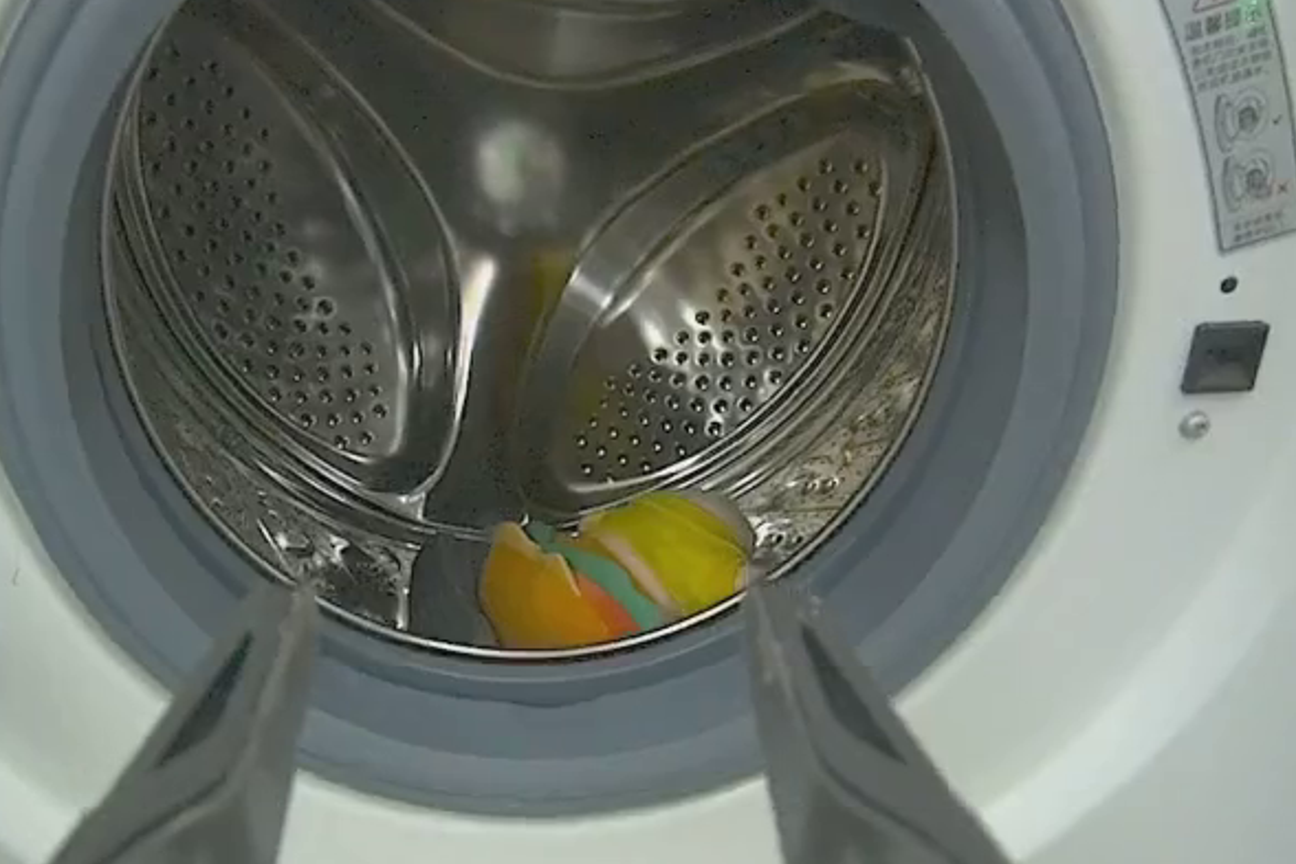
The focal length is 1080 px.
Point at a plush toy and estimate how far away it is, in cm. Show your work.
Location: (595, 585)
Edge pixels: (479, 599), (751, 543)
Apparent span = sqrt((751 - 479)**2 + (599 - 543)**2) = 278 px
Physical span ~ 15.8 cm
Depth = focal length * physical span / apparent span = 1080 * 15.8 / 278 = 61.4 cm
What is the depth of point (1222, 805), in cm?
38.6
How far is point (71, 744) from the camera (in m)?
0.385
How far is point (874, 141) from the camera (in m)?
0.661
